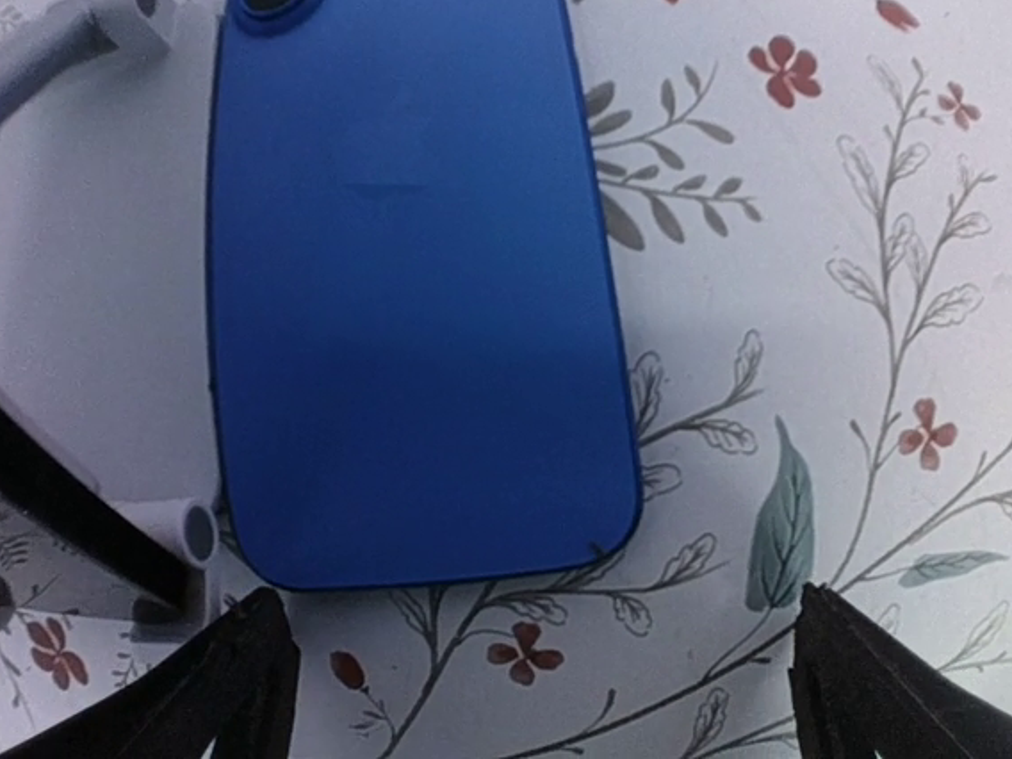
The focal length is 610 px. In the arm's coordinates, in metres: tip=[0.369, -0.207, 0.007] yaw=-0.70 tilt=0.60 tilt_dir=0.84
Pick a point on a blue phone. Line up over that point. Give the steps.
Blue phone: pixel (426, 416)
Where the gripper would land: (543, 622)
Offset right in the picture ≈ -0.020 m
Offset up in the picture ≈ 0.037 m
Picture right, in the arm's axes = (cos(yaw), sin(yaw)) = (cos(-0.70), sin(-0.70)) = (0.765, -0.644)
Picture up, in the arm's axes = (-sin(yaw), cos(yaw)) = (0.644, 0.765)
Move = offset right × picture right + offset up × picture up = -0.020 × (0.765, -0.644) + 0.037 × (0.644, 0.765) = (0.009, 0.041) m
Goal = tip + move = (0.369, -0.207) + (0.009, 0.041) = (0.378, -0.166) m
Length of the move = √(0.009² + 0.041²) = 0.042 m
Lined up before the move (within 0.02 m)? 0.042 ≥ 0.02, so no
